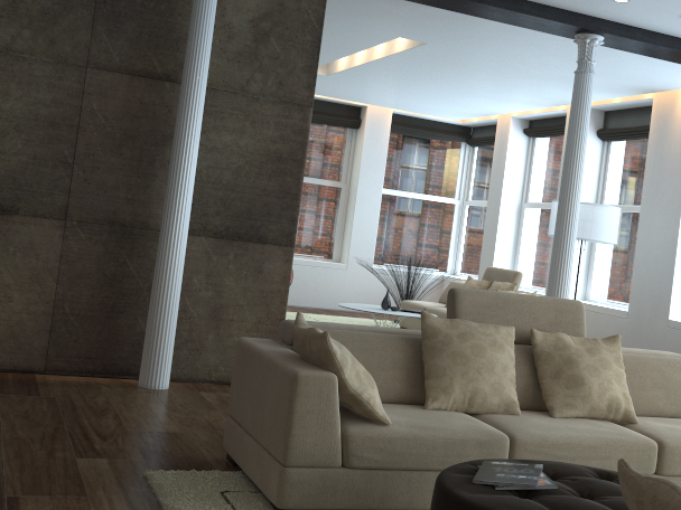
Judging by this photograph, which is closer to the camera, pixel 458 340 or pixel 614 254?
pixel 458 340

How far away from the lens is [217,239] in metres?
6.91

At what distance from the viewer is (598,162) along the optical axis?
11807 millimetres

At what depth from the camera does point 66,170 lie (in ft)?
21.5

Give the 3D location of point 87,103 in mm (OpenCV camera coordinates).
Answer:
(-1632, -989, 6581)

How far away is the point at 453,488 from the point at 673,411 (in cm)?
231

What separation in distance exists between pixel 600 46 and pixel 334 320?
5573mm

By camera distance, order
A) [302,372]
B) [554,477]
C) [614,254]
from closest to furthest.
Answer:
[554,477]
[302,372]
[614,254]

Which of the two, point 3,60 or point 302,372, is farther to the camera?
point 3,60

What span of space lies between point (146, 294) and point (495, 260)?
7.54 meters

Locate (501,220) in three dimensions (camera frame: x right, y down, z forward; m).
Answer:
(2.20, -0.47, 13.49)

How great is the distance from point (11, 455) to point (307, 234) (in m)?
10.1

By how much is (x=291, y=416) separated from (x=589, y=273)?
27.9ft

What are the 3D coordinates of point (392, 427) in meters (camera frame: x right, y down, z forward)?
(0.22, 0.71, 4.13)

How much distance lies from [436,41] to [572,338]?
15.4ft

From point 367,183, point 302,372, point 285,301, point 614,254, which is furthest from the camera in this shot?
point 367,183

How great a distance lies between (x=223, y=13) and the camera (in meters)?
6.82

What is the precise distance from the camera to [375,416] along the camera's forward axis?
4093 mm

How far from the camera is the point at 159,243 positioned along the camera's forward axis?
6542 millimetres

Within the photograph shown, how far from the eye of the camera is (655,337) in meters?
9.99

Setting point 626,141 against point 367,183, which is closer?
point 626,141

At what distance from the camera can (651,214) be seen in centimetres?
1026

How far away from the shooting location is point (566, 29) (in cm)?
739
